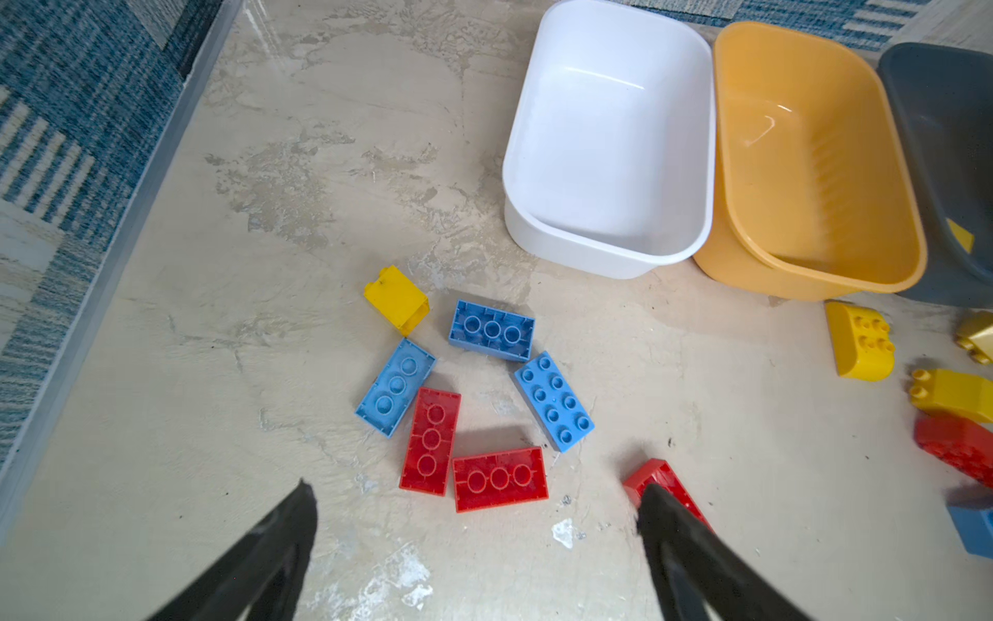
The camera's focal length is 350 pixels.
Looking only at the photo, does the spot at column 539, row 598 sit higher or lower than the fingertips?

Lower.

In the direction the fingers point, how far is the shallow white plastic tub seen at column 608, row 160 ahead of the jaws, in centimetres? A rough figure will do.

31 centimetres.

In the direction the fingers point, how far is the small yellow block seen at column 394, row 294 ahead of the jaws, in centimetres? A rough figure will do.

18 centimetres.

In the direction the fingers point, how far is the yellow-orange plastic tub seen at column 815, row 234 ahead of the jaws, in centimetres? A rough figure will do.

26 centimetres.

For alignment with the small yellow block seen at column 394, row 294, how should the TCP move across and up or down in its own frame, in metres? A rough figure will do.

0.06 metres to the left and 0.03 metres down.

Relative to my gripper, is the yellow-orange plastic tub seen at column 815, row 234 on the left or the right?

Right.

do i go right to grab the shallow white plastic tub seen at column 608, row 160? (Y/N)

Y.

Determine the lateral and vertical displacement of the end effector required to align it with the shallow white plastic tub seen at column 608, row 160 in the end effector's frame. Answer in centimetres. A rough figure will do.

14 centimetres to the right and 5 centimetres up.

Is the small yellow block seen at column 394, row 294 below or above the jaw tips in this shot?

Above.

